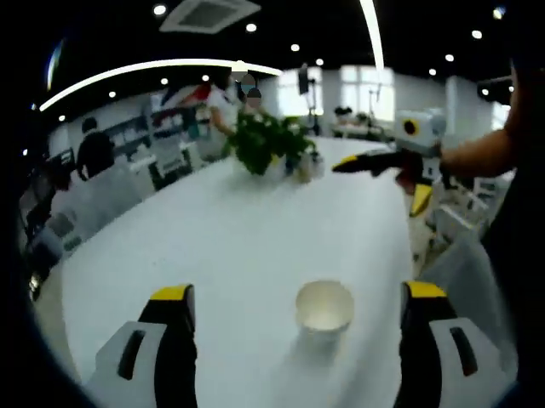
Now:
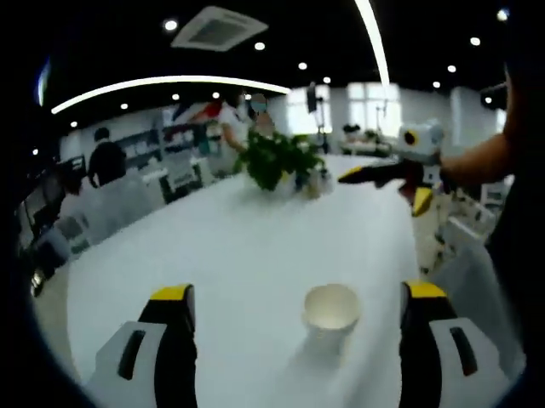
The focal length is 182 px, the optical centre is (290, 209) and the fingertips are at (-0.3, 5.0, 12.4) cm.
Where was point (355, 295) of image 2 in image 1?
[349, 293]
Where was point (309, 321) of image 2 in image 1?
[302, 322]
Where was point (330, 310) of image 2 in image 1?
[324, 309]
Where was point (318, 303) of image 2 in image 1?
[311, 301]
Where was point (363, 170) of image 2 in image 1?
[359, 159]
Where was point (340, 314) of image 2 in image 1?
[334, 314]
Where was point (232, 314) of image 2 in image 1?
[225, 309]
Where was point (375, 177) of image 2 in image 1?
[372, 166]
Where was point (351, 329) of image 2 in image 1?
[345, 327]
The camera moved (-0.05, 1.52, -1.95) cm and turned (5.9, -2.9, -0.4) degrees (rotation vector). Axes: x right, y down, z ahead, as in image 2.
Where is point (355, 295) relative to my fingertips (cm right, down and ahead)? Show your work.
In image 1: (349, 293)
Lens distortion: large, but it has little effect on this depth
Corrected for the turn = (349, 293) rotated by (-5.9, 2.9, 0.4) degrees = (362, 319)
Parallax in y = 319 − 295 = 24 px
Pixels from centre = 319 − 209 = 110 px
Depth = (focal length × move down − pixels from centre × move ahead) / parallax = (182 × 1.52 − 110 × (-1.95)) / 24 = (276.64 − (-214.5)) / 24 = 491.14 / 24 = 20.5 cm
Right of the camera ≈ 8.4 cm
Down from the camera ≈ 11.1 cm
From the fingertips = (right, down, depth) − fingertips = (8.4, 11.1, 20.5) − (-0.3, 5.0, 12.4) = (8.7, 6.1, 8.1) cm
Between the fingers? no
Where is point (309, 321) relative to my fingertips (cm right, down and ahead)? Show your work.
In image 1: (302, 322)
Lens distortion: large, but it has little effect on this depth
Corrected for the turn = (302, 322) rotated by (-5.9, 2.9, 0.4) degrees = (312, 351)
Parallax in y = 351 − 321 = 30 px
Pixels from centre = 351 − 209 = 142 px
Depth = (focal length × move down − pixels from centre × move ahead) / parallax = (182 × 1.52 − 142 × (-1.95)) / 30 = (276.64 − (-276.9)) / 30 = 553.54 / 30 = 18.5 cm
Right of the camera ≈ 2.2 cm
Down from the camera ≈ 13.4 cm
From the fingertips = (right, down, depth) − fingertips = (2.2, 13.4, 18.5) − (-0.3, 5.0, 12.4) = (2.5, 8.4, 6.1) cm
Between the fingers? no
